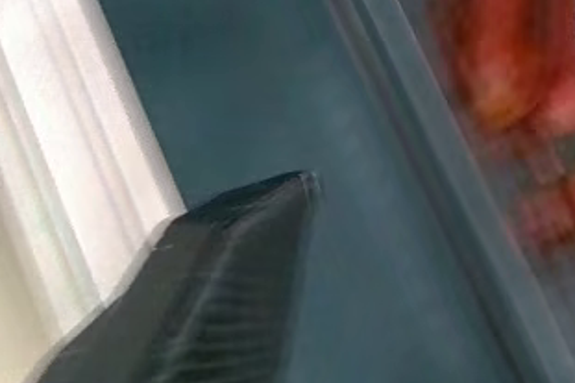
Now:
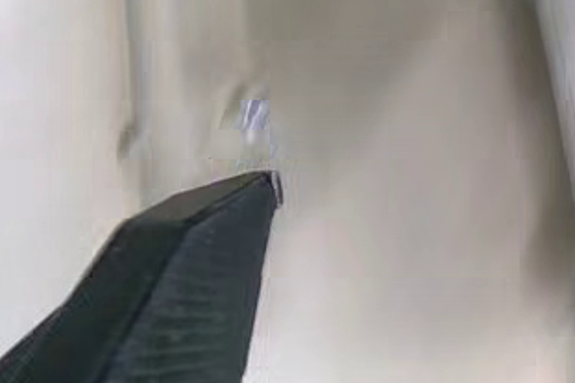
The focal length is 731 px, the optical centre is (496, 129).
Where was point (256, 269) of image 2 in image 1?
on the gripper
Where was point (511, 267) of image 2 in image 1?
out of view
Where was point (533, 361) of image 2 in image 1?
out of view
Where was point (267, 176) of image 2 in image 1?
on the gripper
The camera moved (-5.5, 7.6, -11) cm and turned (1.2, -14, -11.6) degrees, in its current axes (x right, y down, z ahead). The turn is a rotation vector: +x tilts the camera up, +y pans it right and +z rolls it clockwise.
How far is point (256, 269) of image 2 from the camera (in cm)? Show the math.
In image 1: it moves with the camera, so can't triangulate
Estimated depth ≈ 9.2 cm
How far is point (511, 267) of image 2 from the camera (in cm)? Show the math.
In image 1: out of view, so can't triangulate
Estimated depth ≈ 24.2 cm
